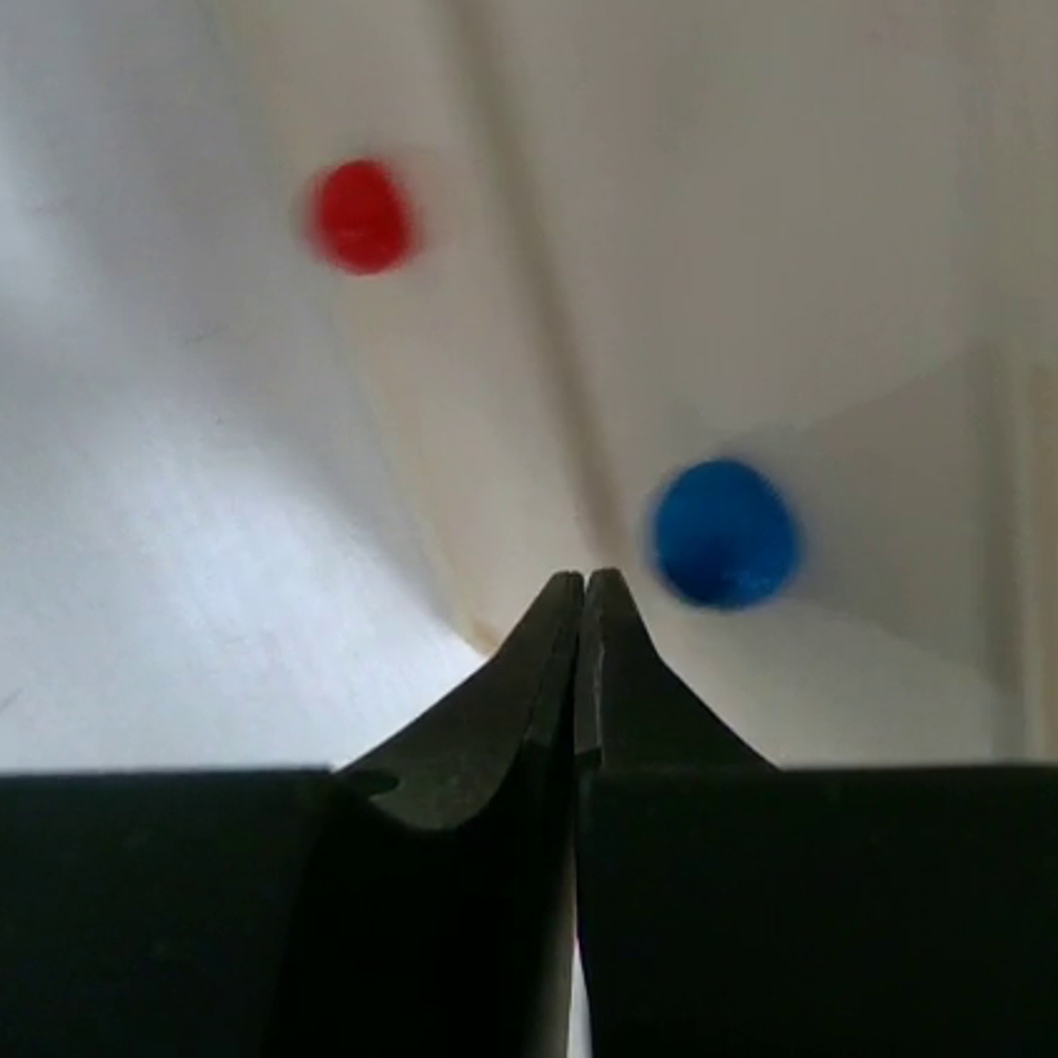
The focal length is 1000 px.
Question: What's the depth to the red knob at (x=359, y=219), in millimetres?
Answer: The range from the camera to the red knob at (x=359, y=219) is 162 millimetres.

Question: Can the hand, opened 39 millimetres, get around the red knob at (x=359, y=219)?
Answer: Yes

